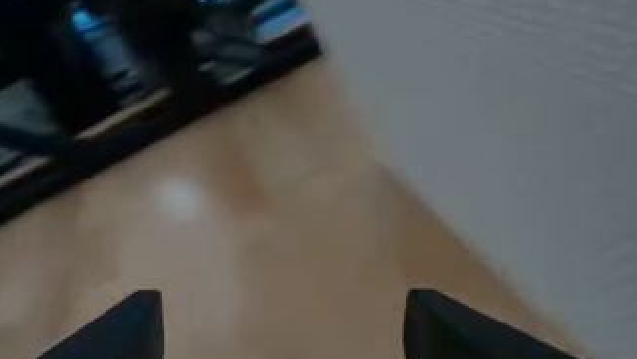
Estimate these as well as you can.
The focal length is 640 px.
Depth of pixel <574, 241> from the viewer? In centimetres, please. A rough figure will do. 21 cm
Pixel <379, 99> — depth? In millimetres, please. 334 mm
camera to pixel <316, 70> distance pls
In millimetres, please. 681 mm
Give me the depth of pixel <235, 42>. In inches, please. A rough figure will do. 29 in
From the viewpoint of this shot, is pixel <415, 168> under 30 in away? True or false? true
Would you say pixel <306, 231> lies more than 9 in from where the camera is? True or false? true
